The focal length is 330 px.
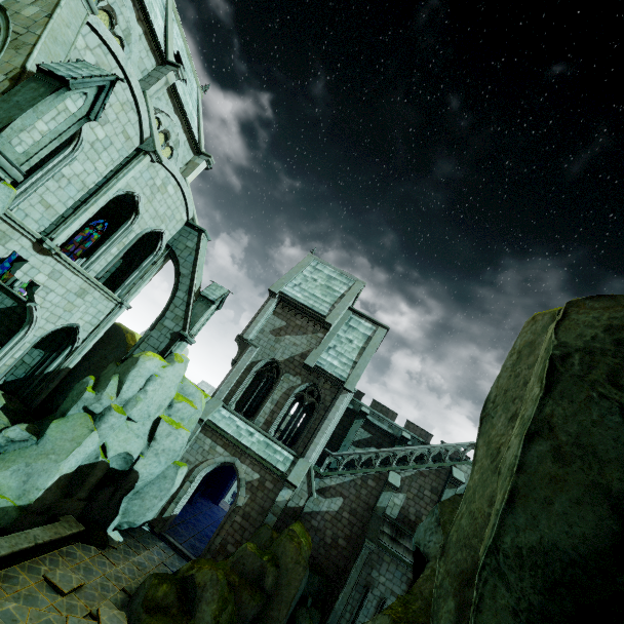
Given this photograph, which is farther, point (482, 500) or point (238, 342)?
point (238, 342)

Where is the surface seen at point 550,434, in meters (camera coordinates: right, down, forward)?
(2.33, 1.20, 3.22)

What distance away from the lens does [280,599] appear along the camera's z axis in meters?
14.4

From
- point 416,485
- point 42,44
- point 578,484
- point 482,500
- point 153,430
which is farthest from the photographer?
point 416,485

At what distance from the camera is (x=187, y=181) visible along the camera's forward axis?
72.7 ft

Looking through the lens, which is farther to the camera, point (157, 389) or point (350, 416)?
point (350, 416)

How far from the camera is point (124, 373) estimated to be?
15357mm

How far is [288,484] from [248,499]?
2.45m

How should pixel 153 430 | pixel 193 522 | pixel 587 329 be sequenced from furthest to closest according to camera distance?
pixel 193 522, pixel 153 430, pixel 587 329

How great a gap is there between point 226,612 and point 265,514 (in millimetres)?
5906

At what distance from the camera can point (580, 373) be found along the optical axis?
3.30m

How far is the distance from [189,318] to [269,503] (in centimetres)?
1145

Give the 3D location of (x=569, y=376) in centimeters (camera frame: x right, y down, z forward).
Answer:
(261, 65, 335)

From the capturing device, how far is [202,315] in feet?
60.6

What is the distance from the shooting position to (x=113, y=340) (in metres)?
19.1

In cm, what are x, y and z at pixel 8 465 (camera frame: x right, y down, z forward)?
(-1183, 598, 1264)

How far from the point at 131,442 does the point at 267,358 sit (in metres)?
9.49

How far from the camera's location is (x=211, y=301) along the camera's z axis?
18.8 m

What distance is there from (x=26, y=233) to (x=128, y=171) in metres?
4.86

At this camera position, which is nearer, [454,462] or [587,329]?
[587,329]

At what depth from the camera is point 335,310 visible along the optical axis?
24.0m

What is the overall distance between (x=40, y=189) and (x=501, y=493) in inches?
667

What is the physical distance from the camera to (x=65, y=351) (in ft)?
56.9
